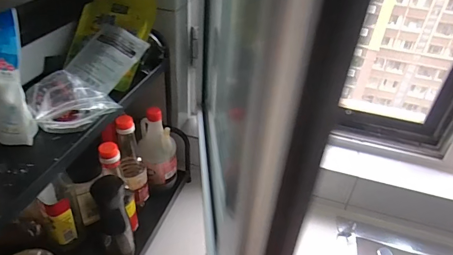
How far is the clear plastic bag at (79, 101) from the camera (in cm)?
55.1
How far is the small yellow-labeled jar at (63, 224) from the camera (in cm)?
67.4
